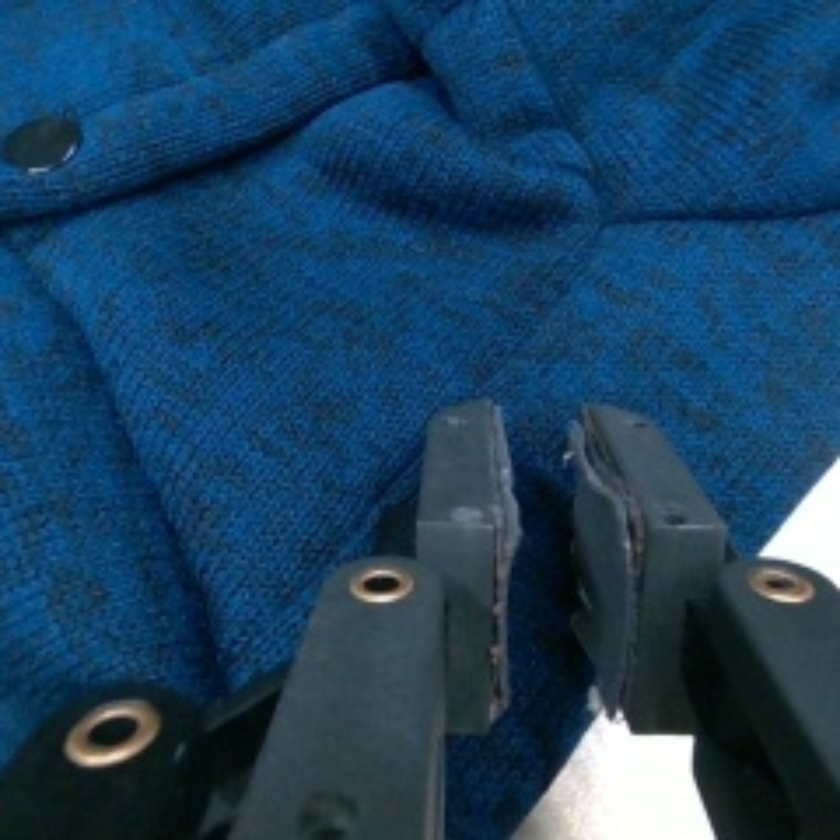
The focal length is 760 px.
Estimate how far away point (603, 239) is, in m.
0.112
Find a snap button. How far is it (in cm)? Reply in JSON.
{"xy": [43, 141], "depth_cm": 11.8}
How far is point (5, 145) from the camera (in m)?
0.117
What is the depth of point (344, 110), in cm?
11.5
